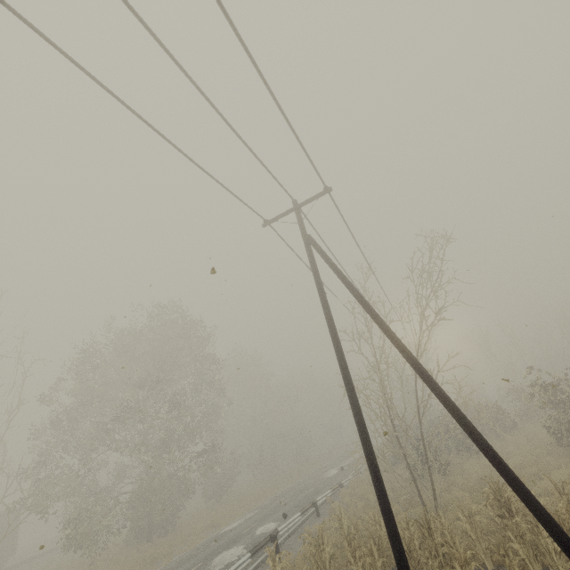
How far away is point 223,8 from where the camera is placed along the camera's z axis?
4.83 metres

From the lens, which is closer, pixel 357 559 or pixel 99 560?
pixel 357 559

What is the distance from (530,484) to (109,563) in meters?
26.9

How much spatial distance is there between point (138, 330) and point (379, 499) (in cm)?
2559

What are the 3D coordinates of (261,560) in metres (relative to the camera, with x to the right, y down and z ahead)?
(-1.07, 12.44, 12.87)

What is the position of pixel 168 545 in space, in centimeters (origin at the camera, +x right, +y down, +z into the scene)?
(-801, 1795, 1964)

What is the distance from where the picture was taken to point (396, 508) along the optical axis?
553 inches

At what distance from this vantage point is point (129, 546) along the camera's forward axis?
21812 millimetres

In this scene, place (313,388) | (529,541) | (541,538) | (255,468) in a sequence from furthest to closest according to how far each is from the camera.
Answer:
(313,388), (255,468), (529,541), (541,538)

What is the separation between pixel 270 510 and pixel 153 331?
17116mm

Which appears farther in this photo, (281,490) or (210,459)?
(281,490)

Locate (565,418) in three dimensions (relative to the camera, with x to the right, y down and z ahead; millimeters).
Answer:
(14789, 7008, 15000)

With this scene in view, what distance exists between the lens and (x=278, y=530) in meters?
13.9

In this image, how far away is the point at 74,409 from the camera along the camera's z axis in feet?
73.4

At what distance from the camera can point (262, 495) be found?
2861cm

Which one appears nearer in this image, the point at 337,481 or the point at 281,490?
the point at 337,481

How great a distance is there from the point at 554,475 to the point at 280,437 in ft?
112

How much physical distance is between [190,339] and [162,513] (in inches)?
542

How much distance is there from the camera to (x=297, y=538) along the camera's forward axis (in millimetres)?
14656

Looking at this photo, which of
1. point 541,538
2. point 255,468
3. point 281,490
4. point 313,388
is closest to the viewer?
point 541,538
